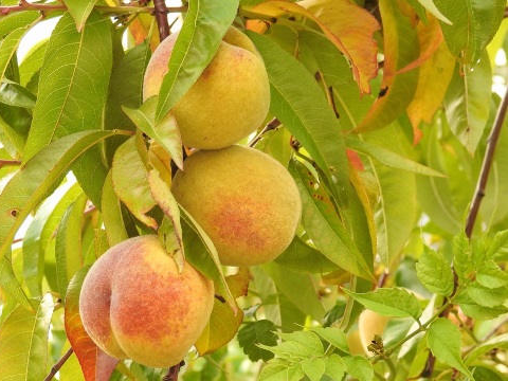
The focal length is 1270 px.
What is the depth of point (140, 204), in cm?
59.5
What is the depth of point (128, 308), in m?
0.590
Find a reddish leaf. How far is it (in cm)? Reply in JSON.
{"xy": [430, 77], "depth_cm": 80.6}
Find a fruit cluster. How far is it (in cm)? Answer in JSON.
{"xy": [216, 202], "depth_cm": 62.1}
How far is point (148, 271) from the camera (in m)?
0.593
